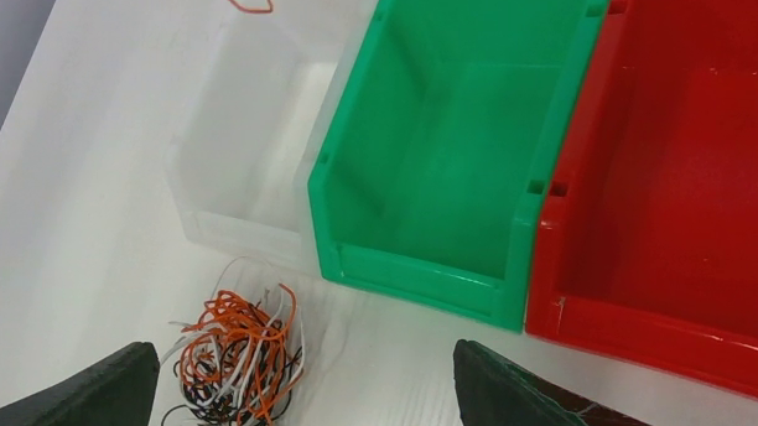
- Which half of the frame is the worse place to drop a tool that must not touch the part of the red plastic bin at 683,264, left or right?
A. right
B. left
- A
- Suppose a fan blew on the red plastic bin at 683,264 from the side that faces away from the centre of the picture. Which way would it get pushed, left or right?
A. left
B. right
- A
